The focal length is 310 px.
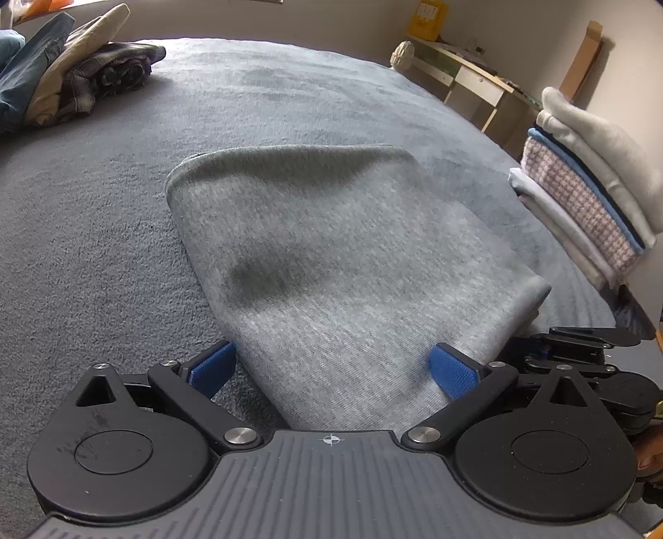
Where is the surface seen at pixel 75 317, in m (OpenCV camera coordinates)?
(-0.151, 0.025, 0.136)

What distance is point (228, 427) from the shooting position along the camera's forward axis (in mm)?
66

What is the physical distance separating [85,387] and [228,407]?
0.275 ft

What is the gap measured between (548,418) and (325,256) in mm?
141

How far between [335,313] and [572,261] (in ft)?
1.555

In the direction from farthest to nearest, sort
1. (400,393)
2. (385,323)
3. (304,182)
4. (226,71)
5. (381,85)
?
(381,85), (226,71), (304,182), (385,323), (400,393)

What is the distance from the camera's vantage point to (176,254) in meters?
0.189

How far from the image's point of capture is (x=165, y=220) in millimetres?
203

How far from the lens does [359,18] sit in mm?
1213

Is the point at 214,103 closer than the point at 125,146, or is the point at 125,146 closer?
the point at 125,146

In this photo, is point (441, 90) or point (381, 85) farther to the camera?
point (441, 90)

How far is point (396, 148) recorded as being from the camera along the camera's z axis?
0.941 feet

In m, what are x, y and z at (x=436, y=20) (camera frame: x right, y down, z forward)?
(0.540, -1.324, 1.159)

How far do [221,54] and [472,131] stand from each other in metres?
0.639

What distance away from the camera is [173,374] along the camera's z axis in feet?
0.285

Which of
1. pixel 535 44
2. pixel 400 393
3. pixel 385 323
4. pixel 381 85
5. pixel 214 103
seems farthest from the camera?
pixel 535 44

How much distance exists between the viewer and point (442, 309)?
174mm

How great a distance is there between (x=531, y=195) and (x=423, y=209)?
37.4 cm

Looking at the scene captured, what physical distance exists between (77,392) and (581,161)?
600mm

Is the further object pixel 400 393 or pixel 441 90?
pixel 441 90

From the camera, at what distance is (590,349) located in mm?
169

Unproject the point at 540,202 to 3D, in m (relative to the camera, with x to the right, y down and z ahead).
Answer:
(0.365, -0.127, 0.451)

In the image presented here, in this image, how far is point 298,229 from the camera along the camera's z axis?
0.602 ft
